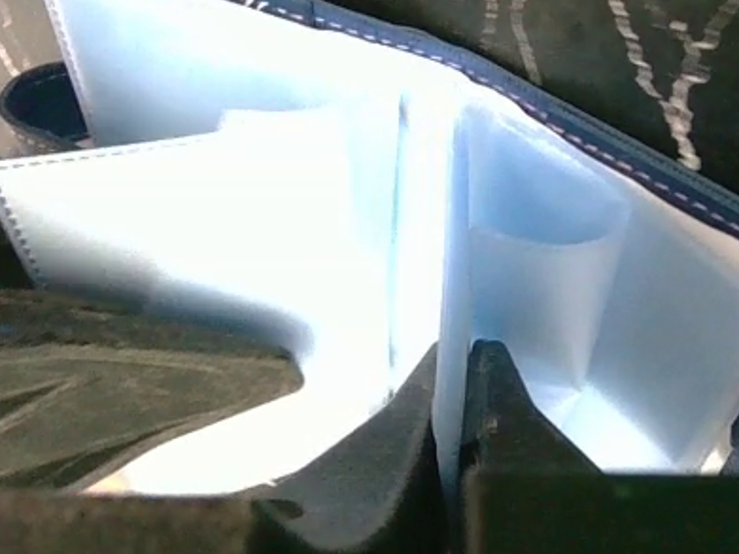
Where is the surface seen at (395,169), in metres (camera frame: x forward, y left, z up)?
(0.142, -0.005, 0.019)

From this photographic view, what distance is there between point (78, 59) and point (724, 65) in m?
0.118

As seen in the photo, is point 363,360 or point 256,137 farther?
point 363,360

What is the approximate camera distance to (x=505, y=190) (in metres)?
0.133

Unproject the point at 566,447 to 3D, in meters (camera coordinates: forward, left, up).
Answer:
(0.092, -0.023, -0.020)

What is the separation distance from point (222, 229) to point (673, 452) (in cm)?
8.6

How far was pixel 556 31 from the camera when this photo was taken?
112mm

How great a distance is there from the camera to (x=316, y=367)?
161 millimetres

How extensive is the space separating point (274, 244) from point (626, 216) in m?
0.060

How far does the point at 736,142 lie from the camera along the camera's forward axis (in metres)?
0.102

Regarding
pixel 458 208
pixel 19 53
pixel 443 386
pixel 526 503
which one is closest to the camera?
pixel 526 503

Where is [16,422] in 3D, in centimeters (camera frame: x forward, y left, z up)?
(13.8, 5.4, -2.3)

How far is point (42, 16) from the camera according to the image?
0.225 metres

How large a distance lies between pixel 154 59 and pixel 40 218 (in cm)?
3.9

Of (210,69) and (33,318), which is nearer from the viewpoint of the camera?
(33,318)

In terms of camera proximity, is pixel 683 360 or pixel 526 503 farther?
pixel 683 360

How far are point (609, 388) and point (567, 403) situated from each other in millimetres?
10

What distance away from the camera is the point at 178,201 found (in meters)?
0.135

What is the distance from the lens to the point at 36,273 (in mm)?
135

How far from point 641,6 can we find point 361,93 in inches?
2.09

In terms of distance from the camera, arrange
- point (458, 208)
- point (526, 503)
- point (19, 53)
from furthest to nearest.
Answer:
point (19, 53) > point (458, 208) > point (526, 503)

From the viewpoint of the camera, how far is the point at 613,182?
0.381 ft

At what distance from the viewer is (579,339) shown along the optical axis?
0.141 meters
